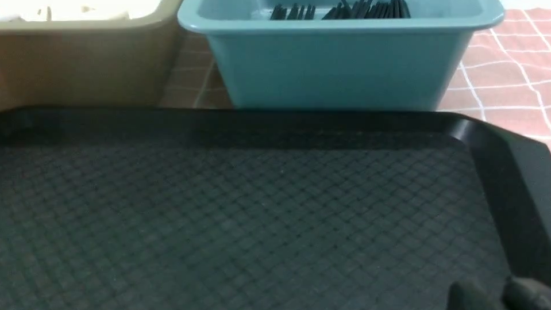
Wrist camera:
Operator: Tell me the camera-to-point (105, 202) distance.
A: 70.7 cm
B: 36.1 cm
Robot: B
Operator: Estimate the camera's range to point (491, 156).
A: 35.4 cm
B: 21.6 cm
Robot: A
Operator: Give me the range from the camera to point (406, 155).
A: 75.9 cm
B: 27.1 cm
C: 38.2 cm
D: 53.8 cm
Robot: C
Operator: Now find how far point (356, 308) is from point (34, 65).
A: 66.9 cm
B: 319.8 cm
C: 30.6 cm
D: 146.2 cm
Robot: C
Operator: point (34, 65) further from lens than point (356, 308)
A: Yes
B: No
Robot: A
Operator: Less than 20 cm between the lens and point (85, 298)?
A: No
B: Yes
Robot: A
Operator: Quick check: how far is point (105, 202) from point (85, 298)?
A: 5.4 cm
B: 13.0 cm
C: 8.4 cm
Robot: C
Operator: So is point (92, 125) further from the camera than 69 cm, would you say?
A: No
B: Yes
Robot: A
